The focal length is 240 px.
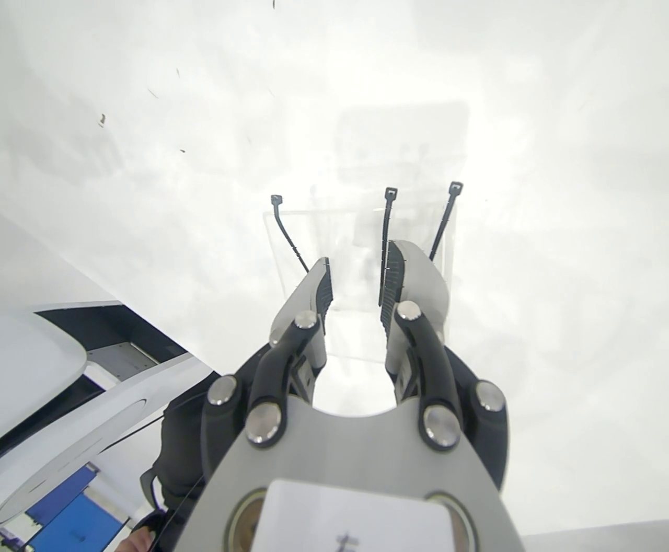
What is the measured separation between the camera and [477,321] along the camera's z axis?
0.505 ft

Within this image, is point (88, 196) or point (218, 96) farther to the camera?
point (88, 196)

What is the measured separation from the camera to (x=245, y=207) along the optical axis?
0.174 m

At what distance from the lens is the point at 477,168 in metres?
0.122

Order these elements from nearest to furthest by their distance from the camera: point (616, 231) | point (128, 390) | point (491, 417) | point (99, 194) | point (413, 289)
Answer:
point (491, 417) < point (413, 289) < point (616, 231) < point (99, 194) < point (128, 390)

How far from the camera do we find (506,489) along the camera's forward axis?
20.6 centimetres

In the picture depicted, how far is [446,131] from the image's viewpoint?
120mm

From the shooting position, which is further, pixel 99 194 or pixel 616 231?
pixel 99 194

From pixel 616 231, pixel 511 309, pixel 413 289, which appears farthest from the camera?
pixel 511 309

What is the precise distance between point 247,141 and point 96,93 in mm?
133

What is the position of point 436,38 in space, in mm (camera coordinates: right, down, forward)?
(38, -101, 107)

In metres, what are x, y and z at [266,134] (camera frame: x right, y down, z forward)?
(-0.056, -0.079, 0.148)

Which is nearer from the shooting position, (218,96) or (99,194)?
(218,96)

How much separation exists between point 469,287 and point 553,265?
44 millimetres

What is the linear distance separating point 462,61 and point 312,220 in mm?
116

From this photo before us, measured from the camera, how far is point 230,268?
20.4 centimetres

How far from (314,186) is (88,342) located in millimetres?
682

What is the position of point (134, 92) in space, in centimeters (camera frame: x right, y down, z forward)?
(-15.5, -11.7, 16.4)

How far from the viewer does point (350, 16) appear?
0.372 feet

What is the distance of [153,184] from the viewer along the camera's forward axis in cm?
19.2

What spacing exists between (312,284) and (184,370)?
0.548m

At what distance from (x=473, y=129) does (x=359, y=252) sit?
3.68 inches

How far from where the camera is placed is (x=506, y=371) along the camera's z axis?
0.531ft
